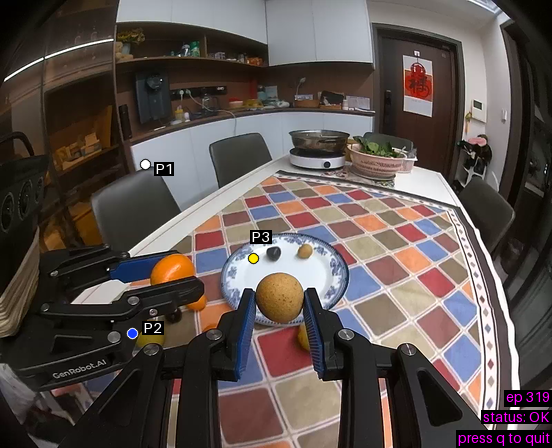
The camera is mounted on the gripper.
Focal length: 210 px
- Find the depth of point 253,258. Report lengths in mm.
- approximately 405 mm
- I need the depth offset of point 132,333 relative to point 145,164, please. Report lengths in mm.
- approximately -786 mm
